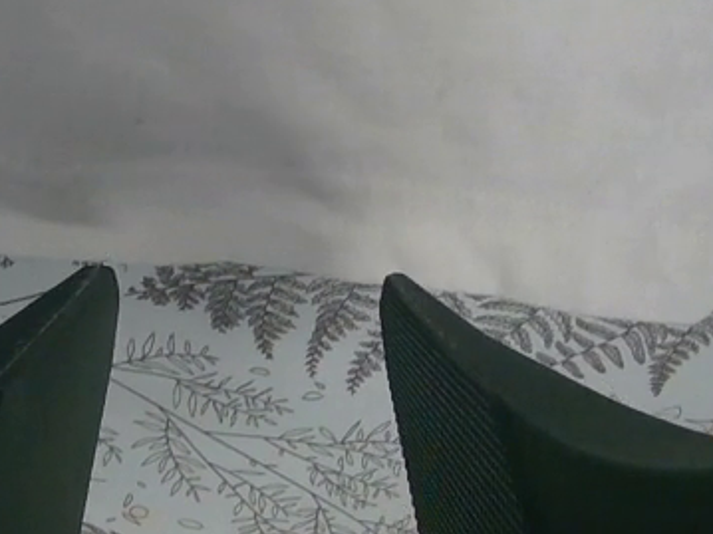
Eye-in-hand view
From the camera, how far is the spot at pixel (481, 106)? It's about 158 millimetres away.
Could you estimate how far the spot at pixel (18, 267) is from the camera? Its depth is about 172 millimetres.
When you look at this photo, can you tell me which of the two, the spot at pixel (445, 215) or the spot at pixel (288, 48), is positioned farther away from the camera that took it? The spot at pixel (445, 215) sits farther back.
